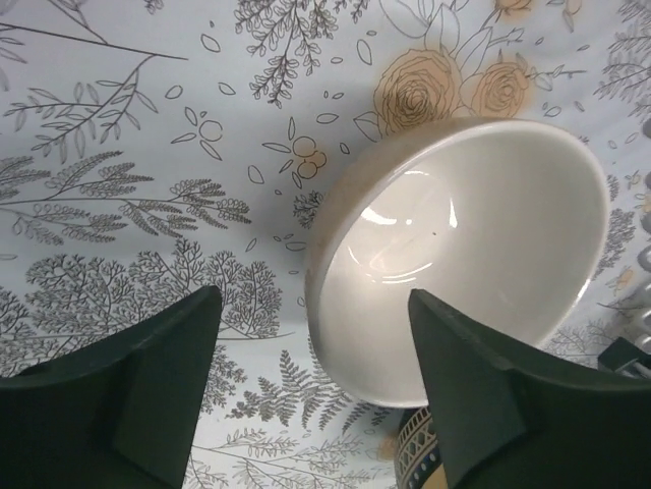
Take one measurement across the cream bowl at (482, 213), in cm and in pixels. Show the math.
Actual span ≈ 10.6 cm
Edges: (309, 322), (600, 169)
Span in the image = √((600 - 309)² + (322 - 169)²) = 329 px
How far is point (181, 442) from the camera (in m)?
0.109
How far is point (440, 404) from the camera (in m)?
0.112
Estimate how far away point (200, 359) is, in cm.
12.5
